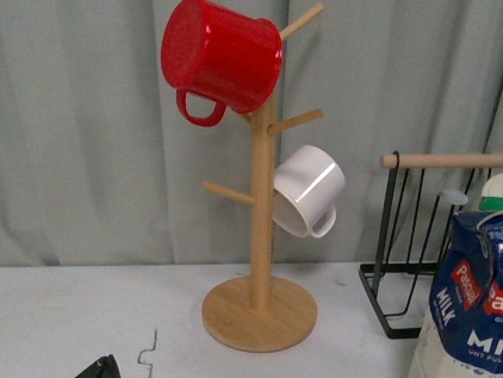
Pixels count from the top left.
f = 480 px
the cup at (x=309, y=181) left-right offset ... Right: 0.04 m.
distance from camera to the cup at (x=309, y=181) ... 0.46 m.
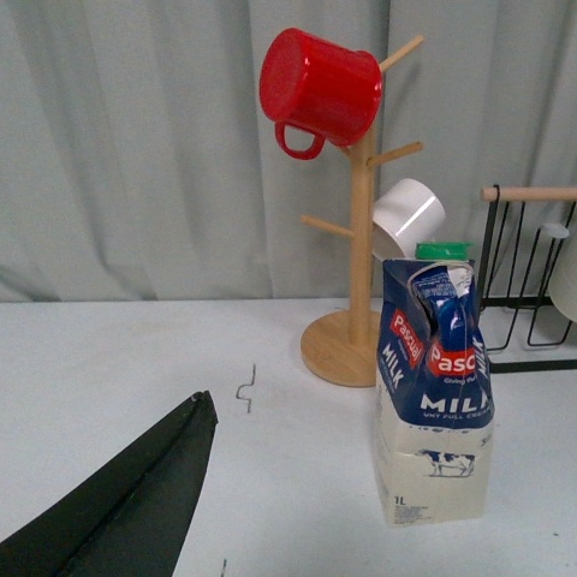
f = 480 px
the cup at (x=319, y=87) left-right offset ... Left: 0.04 m.
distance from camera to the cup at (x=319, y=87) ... 0.33 m.
